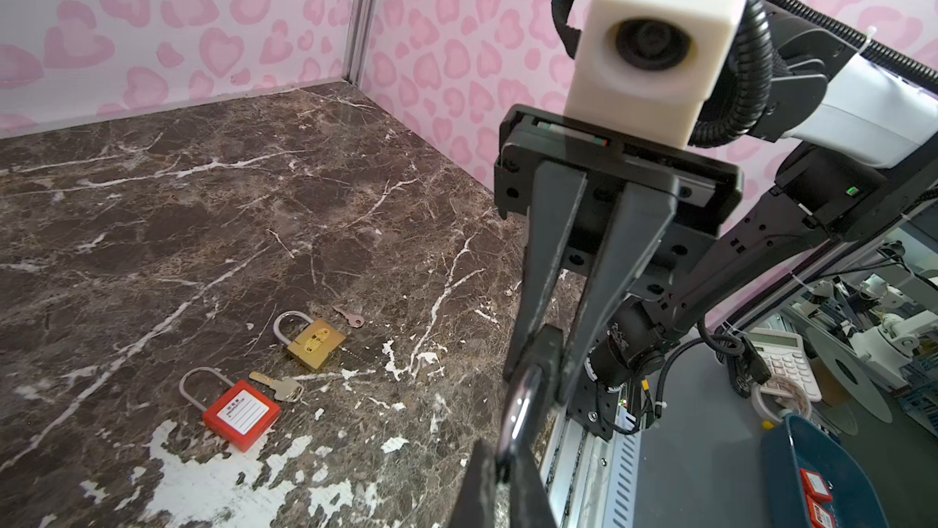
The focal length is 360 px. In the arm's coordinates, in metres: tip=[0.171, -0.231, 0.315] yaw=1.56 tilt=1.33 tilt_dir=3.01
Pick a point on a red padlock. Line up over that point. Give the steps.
Red padlock: pixel (241, 413)
Spot straight below the gripper: below the image
Error right in the image: about -0.112 m
Error up in the image: about 0.116 m
Image right, in the arm's axes = (cos(yaw), sin(yaw)) = (cos(1.56), sin(1.56)) = (0.011, 1.000)
Image up, in the arm's axes = (-sin(yaw), cos(yaw)) = (-1.000, 0.011)
Move = error right * image right + error up * image up = -0.112 * (0.011, 1.000) + 0.116 * (-1.000, 0.011) = (-0.117, -0.111) m
New position = tip + move = (0.171, -0.231) + (-0.117, -0.111) = (0.054, -0.342) m
Length of the move = sqrt((-0.117)^2 + (-0.111)^2) = 0.161 m
Lined up before moving (within 0.02 m)? 0.161 >= 0.02, so no
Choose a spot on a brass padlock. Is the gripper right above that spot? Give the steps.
Brass padlock: pixel (315, 344)
Spot straight below the gripper: below the image
Error right in the image: about -0.076 m
Error up in the image: about 0.196 m
Image right, in the arm's axes = (cos(yaw), sin(yaw)) = (cos(1.56), sin(1.56)) = (0.011, 1.000)
Image up, in the arm's axes = (-sin(yaw), cos(yaw)) = (-1.000, 0.011)
Move = error right * image right + error up * image up = -0.076 * (0.011, 1.000) + 0.196 * (-1.000, 0.011) = (-0.197, -0.074) m
New position = tip + move = (0.171, -0.231) + (-0.197, -0.074) = (-0.026, -0.305) m
Length of the move = sqrt((-0.197)^2 + (-0.074)^2) = 0.210 m
Lined up (within 0.02 m)? 0.210 >= 0.02, so no
